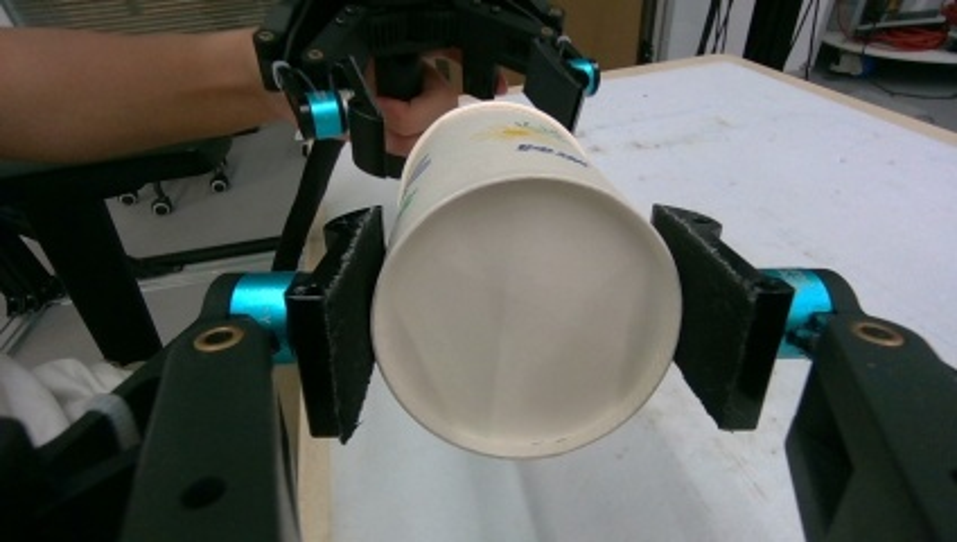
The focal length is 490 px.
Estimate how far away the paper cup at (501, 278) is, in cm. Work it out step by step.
True span ~ 5.0 cm
Opposite edges: (389, 253), (677, 319)
Apparent span = sqrt((677 - 389)**2 + (319 - 253)**2) = 295 px
Distance from the camera = focal length * true span / apparent span = 490 * 5.0 / 295 = 8.3 cm
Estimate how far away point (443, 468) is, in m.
0.208
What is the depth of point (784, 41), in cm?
127.3
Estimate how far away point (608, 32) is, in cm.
184.3
